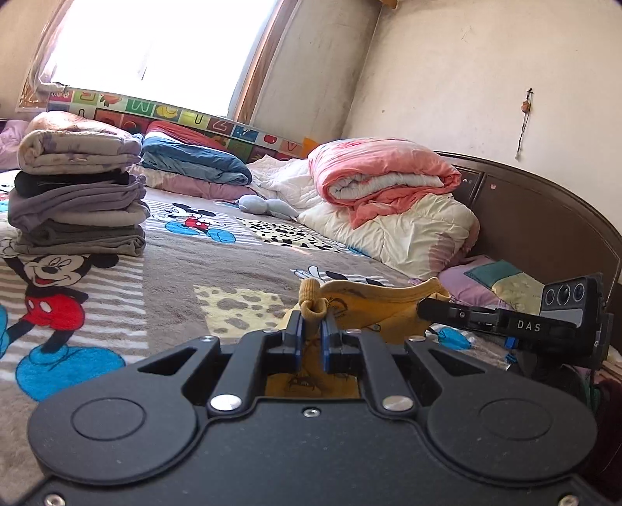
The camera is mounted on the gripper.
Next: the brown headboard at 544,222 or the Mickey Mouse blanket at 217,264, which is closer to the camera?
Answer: Mickey Mouse blanket
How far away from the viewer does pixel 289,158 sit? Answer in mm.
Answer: 1934
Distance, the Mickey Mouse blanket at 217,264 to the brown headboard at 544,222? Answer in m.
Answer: 1.171
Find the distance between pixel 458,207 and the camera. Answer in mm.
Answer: 1008
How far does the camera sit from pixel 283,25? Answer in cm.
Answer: 153.9
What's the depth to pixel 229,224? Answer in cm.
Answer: 86.7
